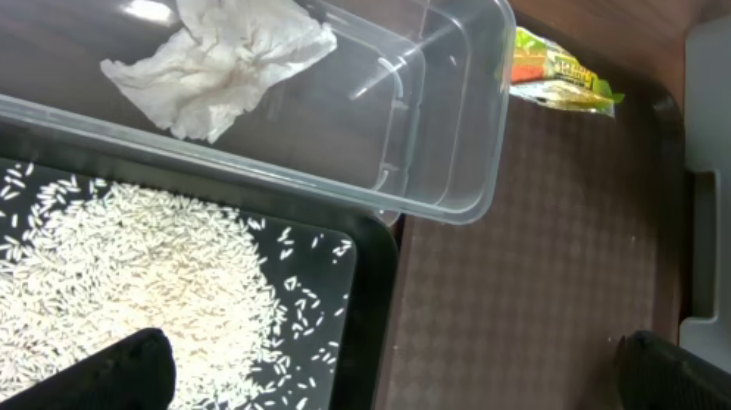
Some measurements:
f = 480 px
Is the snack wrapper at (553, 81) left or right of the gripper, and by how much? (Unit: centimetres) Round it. 13 cm to the right or so.
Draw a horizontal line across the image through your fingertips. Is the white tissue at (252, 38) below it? No.
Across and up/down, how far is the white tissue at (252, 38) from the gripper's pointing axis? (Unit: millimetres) Shift 81 mm to the left and 29 mm up.
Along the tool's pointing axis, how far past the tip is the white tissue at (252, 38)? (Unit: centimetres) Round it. Around 21 cm forward.
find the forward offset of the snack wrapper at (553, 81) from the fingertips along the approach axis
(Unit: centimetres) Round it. I'd say 33 cm.
